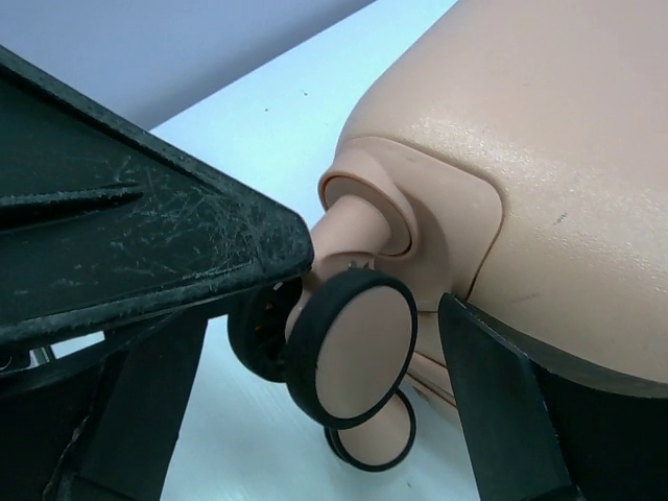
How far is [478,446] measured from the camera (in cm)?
11.1

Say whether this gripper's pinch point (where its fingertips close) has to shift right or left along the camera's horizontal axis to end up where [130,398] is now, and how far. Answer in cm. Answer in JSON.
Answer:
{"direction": "left", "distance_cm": 4.3}

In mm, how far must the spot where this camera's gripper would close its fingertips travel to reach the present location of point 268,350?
37

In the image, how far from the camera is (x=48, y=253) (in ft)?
0.237

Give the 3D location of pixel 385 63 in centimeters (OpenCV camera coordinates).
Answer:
(6.3, -24.3, 52.4)

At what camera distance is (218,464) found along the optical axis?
0.954 feet

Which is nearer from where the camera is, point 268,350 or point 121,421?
point 121,421

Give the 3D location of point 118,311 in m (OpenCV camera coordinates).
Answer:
(-0.038, 0.010, 0.072)

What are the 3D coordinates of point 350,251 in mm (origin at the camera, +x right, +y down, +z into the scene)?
(6, -1, 179)

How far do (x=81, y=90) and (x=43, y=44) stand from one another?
56mm

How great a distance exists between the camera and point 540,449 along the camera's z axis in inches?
3.04

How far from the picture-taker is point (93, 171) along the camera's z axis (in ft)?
0.253

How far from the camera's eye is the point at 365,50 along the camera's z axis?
544 millimetres

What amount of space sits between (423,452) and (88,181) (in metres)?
0.277

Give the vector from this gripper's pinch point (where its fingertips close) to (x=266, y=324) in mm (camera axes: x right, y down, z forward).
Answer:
(-23, 9, 18)

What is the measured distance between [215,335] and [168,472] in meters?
0.104

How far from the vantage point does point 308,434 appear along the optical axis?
296 mm

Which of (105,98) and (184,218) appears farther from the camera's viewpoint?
(105,98)

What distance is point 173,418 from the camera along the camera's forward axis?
12.1 cm

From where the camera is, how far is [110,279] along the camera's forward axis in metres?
0.074

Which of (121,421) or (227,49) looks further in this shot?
(227,49)

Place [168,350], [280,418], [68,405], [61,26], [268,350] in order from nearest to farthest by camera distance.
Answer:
[68,405] < [168,350] < [268,350] < [280,418] < [61,26]

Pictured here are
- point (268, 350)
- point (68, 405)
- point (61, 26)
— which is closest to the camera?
point (68, 405)

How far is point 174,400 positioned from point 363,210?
0.355ft

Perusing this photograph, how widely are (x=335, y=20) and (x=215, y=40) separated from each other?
0.646ft

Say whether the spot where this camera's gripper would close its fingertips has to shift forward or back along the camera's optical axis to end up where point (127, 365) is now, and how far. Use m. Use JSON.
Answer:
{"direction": "back", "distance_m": 0.055}
